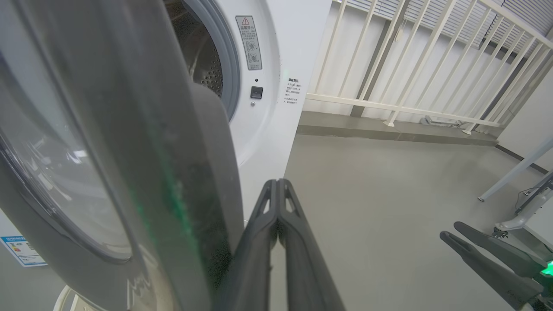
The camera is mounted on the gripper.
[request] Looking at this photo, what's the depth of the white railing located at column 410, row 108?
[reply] About 152.2 centimeters
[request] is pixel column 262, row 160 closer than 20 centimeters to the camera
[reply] No
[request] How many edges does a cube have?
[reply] Twelve
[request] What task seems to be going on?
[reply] Opening or closing the machine's door
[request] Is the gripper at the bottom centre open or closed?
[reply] Closed, or nearly so
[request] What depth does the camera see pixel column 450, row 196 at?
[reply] About 102.7 centimeters
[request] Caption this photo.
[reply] A gripper's view of an open front-loading washing machine or dryer beside a white railing.
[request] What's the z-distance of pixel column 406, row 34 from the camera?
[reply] About 122.3 centimeters
